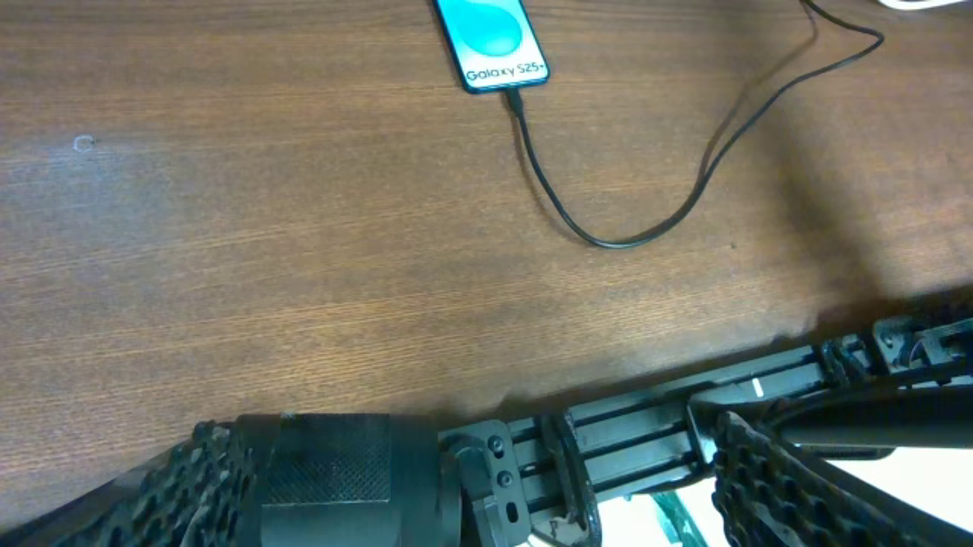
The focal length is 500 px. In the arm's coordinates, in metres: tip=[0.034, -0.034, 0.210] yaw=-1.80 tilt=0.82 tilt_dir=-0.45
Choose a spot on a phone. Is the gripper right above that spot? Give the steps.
Phone: pixel (497, 55)
Going straight down, the gripper lands at: (401, 446)
Gap right in the picture ~ 0.059 m
Gap up in the picture ~ 0.303 m
Picture right, in the arm's axes = (cos(yaw), sin(yaw)) = (cos(-1.80), sin(-1.80)) = (-0.227, -0.974)
Picture up, in the arm's axes = (-sin(yaw), cos(yaw)) = (0.974, -0.227)
Move = gap right * picture right + gap up * picture up = 0.059 * (-0.227, -0.974) + 0.303 * (0.974, -0.227) = (0.282, -0.126) m
New position = tip + move = (0.034, -0.034) + (0.282, -0.126) = (0.316, -0.160) m
Length of the move = sqrt(0.282**2 + (-0.126)**2) = 0.309 m
Lined up (within 0.02 m)? 0.309 >= 0.02, so no
